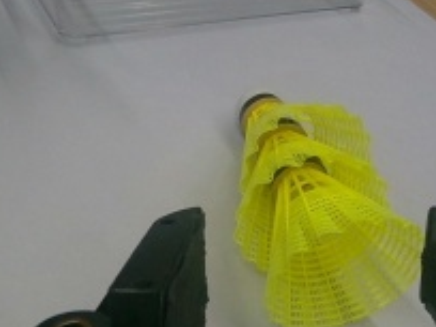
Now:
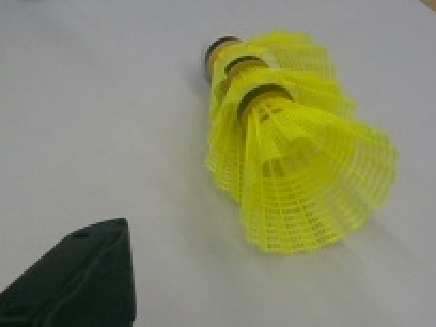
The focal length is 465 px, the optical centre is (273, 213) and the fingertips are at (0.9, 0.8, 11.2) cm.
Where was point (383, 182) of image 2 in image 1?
[413, 264]
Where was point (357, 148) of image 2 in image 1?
[388, 227]
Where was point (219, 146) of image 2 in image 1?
[247, 215]
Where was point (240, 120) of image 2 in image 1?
[271, 187]
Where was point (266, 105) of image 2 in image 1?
[297, 178]
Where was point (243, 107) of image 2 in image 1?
[274, 177]
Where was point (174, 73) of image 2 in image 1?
[208, 124]
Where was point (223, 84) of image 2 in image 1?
[256, 152]
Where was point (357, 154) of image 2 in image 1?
[388, 234]
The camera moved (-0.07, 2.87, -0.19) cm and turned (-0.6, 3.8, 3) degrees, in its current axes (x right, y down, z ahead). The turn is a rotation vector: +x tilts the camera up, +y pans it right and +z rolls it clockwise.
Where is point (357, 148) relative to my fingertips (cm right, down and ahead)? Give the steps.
In image 1: (388, 227)
Lens distortion: small
Without the rotation = (388, 227) rotated by (0.6, -3.8, -3) degrees = (356, 217)
Disparity in y = 217 - 148 = 69 px
Pixels from centre = 217 - 213 = 4 px
Depth = (focal length × move down - pixels from centre × move ahead) / disparity = (465 × 2.87 - 4 × (-0.19)) / 69 = (1334.55 - (-0.76)) / 69 = 1335.31 / 69 = 19.4 cm
Right of the camera = (x - centre x) × depth / focal length = (357 - 273) × 19.4 / 465 = 3.5 cm
Down from the camera = (y - centre y) × depth / focal length = (148 - 213) × 19.4 / 465 = -2.7 cm
From the fingertips = (right, down, depth) - fingertips = (3.5, -2.7, 19.4) - (0.9, 0.8, 11.2) = (2.6, -3.5, 8.2) cm
Between the fingers? no
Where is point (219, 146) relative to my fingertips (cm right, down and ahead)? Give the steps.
In image 1: (247, 215)
Lens distortion: small
Without the rotation = (247, 215) rotated by (0.6, -3.8, -3) degrees = (216, 212)
Disparity in y = 212 - 146 = 66 px
Pixels from centre = 212 - 213 = -1 px
Depth = (focal length × move down - pixels from centre × move ahead) / disparity = (465 × 2.87 - (-1) × (-0.19)) / 66 = (1334.55 - 0.19) / 66 = 1334.36 / 66 = 20.2 cm
Right of the camera = (x - centre x) × depth / focal length = (219 - 273) × 20.2 / 465 = -2.3 cm
Down from the camera = (y - centre y) × depth / focal length = (146 - 213) × 20.2 / 465 = -2.9 cm
From the fingertips = (right, down, depth) - fingertips = (-2.3, -2.9, 20.2) - (0.9, 0.8, 11.2) = (-3.2, -3.7, 9.0) cm
Between the fingers? no
